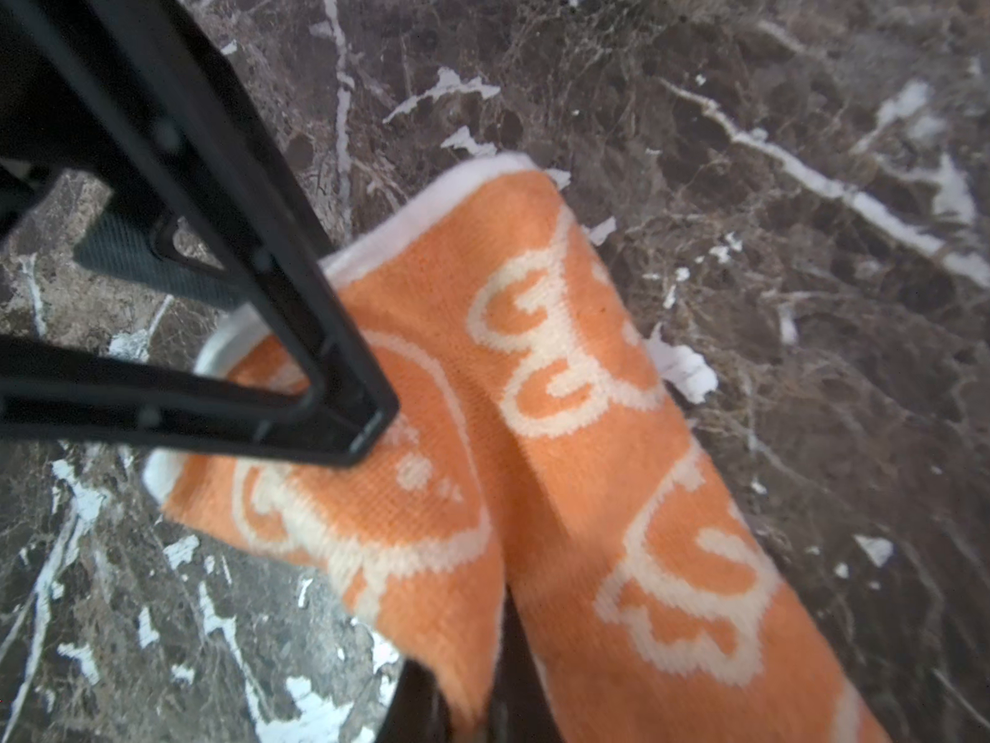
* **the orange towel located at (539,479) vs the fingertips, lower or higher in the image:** higher
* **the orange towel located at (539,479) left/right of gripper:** right
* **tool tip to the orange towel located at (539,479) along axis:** 23 mm
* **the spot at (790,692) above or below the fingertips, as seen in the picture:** below
